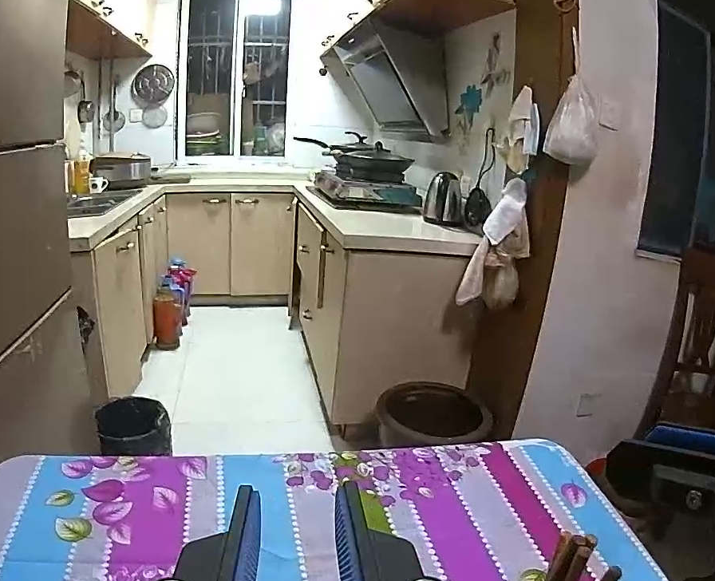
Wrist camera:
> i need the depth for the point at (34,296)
roughly 0.82 m
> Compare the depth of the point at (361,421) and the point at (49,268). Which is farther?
the point at (361,421)
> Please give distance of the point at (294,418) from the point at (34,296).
roughly 1.33 m
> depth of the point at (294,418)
roughly 1.98 m
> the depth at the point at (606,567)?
roughly 0.43 m
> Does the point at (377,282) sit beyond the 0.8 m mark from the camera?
yes
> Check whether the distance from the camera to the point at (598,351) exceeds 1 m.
yes
